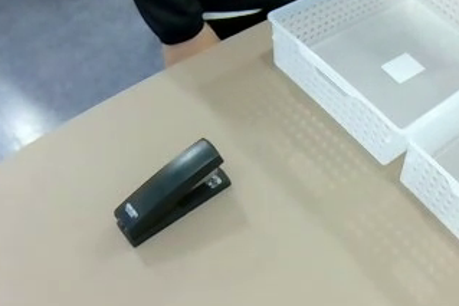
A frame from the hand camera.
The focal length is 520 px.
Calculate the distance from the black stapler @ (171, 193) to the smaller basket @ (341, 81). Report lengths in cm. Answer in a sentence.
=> The distance is about 20.7 centimeters.
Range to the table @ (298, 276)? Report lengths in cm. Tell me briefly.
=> Estimated at 48.7 centimeters.
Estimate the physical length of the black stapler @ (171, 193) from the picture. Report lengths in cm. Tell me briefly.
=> About 11.6 centimeters, I think.
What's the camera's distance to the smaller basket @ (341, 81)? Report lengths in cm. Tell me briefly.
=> Close to 52.3 centimeters.
